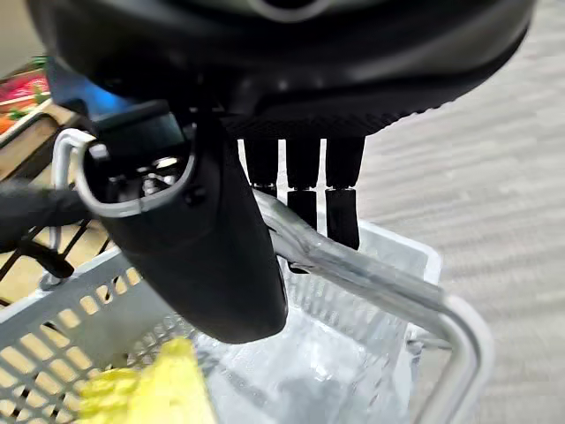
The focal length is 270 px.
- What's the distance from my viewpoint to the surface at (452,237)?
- I'd estimate 28.3 inches.
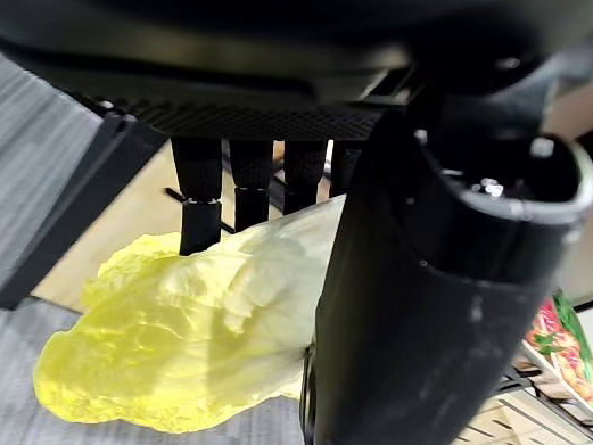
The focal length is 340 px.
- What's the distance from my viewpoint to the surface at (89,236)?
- I'd estimate 19.4 inches.
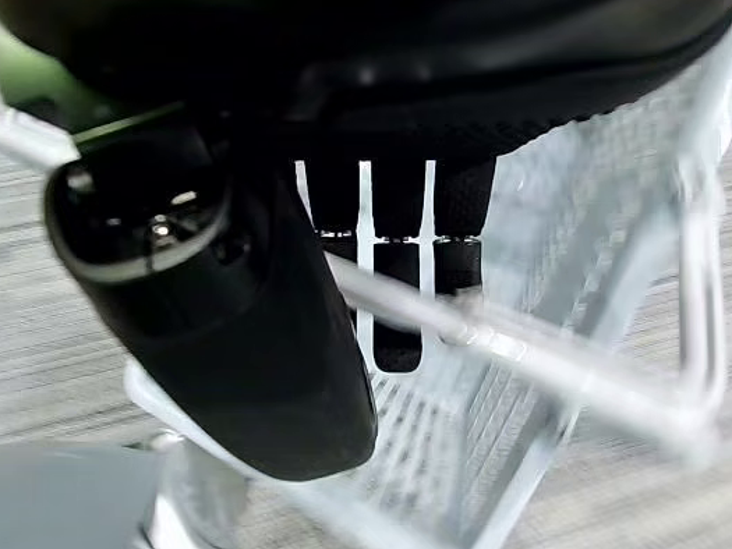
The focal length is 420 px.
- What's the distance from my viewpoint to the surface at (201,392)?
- I'd estimate 2.3 inches.
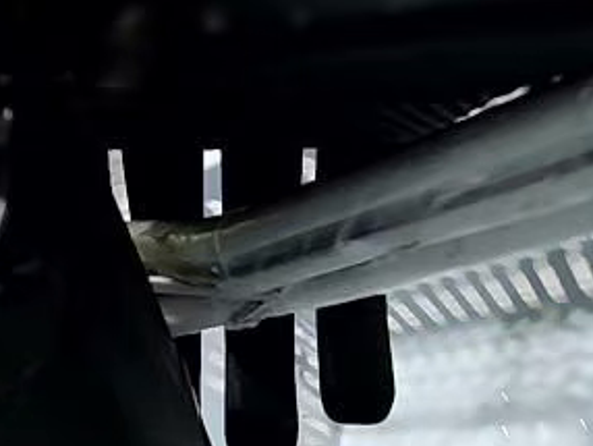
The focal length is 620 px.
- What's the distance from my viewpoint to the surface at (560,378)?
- I'd estimate 13.7 inches.
